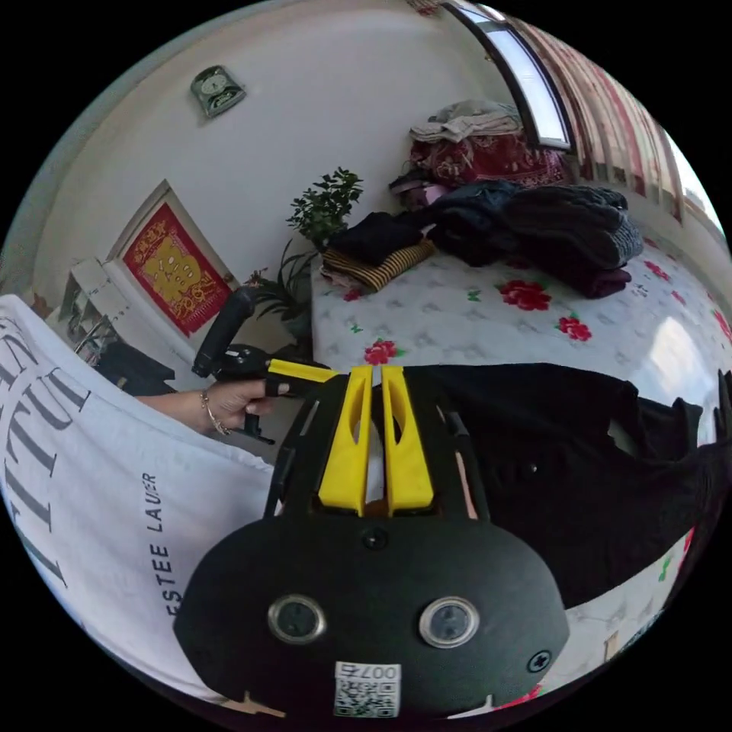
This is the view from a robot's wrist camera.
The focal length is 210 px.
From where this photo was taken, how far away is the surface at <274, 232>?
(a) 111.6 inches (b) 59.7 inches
b
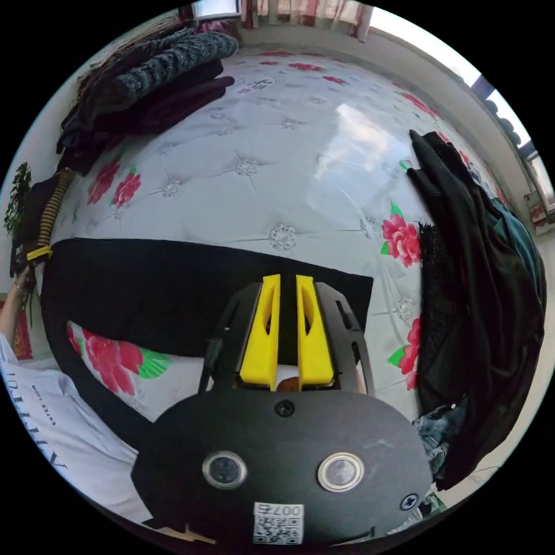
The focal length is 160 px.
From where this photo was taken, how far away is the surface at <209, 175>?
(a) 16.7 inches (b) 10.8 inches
b
